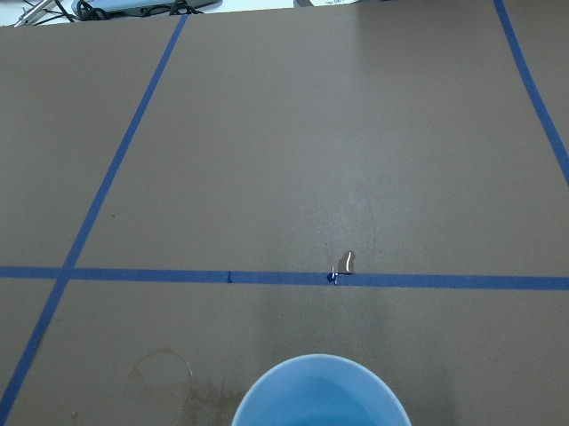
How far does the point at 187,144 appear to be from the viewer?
1.304ft

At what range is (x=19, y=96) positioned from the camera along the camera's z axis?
48.0 centimetres

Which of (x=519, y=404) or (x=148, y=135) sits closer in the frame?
(x=519, y=404)

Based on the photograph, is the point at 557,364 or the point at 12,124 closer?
the point at 557,364

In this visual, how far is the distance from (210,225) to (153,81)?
8.94 inches

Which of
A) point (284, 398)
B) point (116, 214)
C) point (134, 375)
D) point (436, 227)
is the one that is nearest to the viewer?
point (284, 398)

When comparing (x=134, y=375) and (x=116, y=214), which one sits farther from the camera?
(x=116, y=214)

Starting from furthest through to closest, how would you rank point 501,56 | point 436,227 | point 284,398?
point 501,56 > point 436,227 > point 284,398

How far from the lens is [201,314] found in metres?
0.289

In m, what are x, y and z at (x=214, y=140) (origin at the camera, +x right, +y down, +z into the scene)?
(-0.067, -0.068, 0.396)

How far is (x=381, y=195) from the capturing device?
0.334m

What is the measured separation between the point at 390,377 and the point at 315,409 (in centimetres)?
6.0

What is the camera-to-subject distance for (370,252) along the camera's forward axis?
304 millimetres

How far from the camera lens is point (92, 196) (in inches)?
14.55

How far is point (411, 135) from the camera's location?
0.370 meters

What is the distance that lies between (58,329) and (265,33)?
0.393m

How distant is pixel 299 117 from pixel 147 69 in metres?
0.208

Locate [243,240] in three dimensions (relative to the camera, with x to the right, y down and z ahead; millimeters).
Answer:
(-33, 23, 322)

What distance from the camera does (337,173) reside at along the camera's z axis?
354 millimetres

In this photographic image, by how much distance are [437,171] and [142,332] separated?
262 mm

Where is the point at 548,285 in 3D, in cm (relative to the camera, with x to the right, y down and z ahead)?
(17.7, 5.0, 27.4)

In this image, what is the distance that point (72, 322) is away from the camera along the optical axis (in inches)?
11.67

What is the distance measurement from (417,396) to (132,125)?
0.357 meters
